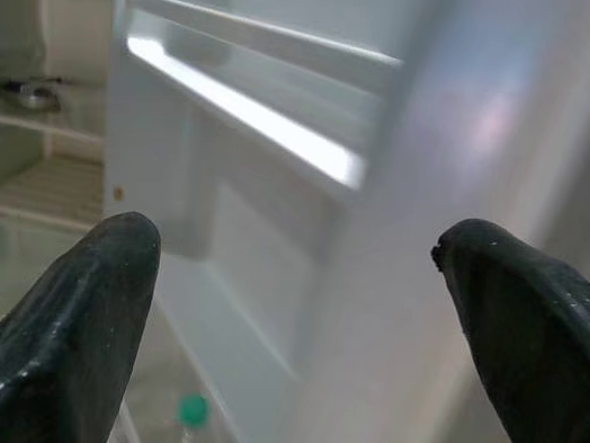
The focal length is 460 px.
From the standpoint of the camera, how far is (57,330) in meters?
0.06

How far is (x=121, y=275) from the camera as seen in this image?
2.99 inches

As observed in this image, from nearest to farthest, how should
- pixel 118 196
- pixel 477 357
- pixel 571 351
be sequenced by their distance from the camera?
pixel 571 351, pixel 477 357, pixel 118 196

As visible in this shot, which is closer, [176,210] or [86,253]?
[86,253]

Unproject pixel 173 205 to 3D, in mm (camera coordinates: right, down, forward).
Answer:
(-122, -16, 455)

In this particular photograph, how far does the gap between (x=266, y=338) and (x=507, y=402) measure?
298mm

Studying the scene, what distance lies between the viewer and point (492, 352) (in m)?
0.09

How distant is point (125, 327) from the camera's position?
8.0 cm

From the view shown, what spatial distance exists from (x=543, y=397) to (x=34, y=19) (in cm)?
95.6

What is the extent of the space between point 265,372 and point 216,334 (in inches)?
2.20

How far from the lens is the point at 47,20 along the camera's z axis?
0.81 m

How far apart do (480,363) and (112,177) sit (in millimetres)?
406

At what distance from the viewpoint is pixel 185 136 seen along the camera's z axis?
42.9 cm

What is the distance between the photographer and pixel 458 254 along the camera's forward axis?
0.309 ft

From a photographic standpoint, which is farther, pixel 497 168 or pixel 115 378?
pixel 497 168

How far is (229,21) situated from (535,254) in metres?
0.24

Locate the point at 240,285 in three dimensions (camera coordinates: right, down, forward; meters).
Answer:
(-0.048, 0.056, 0.399)

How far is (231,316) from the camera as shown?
393mm

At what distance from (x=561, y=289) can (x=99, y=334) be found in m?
0.07

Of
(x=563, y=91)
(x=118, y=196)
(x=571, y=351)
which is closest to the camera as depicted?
(x=571, y=351)

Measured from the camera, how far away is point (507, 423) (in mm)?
81

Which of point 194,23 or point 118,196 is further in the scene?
point 118,196

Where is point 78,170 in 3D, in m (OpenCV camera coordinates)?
(-0.414, -0.097, 0.850)
